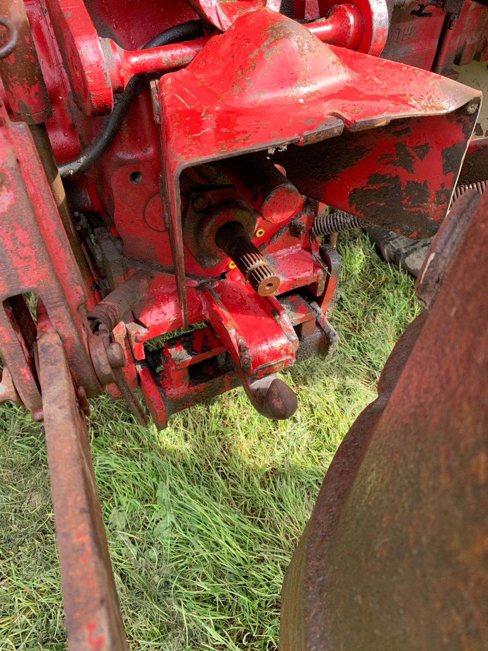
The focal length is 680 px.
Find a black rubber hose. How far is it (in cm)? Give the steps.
Position in the image: (126, 101)
Endpoints: (65, 176), (190, 20)
Size in the image = √((190 - 65)² + (176 - 20)²) = 200 px
Physical size ≈ 31.0 cm
Distance = focal length · physical size / size in the image = 680 · 31.0 / 200 = 105.4 cm
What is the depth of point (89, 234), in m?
1.271
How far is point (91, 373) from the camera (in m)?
0.854
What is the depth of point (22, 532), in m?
1.307
